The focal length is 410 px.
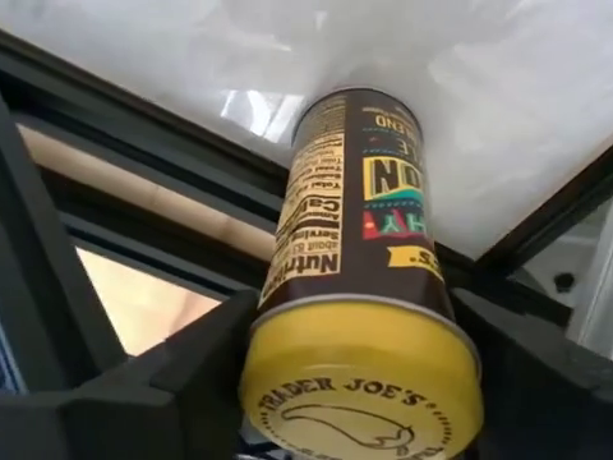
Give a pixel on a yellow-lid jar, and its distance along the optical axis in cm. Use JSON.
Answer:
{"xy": [356, 256], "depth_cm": 8.5}

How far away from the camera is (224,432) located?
0.08 metres

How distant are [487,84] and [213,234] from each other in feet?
0.44

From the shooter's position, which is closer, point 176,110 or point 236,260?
point 176,110

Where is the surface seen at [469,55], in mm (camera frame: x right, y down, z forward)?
(56, -59, 139)

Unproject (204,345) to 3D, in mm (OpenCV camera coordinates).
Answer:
(-18, 20, 73)

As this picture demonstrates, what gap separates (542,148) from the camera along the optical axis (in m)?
0.16

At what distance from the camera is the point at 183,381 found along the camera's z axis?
0.06 meters

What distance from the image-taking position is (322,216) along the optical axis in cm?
9.6

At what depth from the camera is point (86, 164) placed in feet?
0.59

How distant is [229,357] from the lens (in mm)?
79

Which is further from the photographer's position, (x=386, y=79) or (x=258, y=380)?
(x=386, y=79)

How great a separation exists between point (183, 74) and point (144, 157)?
0.116 ft

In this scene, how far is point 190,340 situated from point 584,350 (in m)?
0.07

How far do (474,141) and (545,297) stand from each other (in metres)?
0.10

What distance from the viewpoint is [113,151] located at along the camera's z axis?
0.16m

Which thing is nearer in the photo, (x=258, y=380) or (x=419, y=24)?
(x=258, y=380)

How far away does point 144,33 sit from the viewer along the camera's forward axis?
0.14 meters
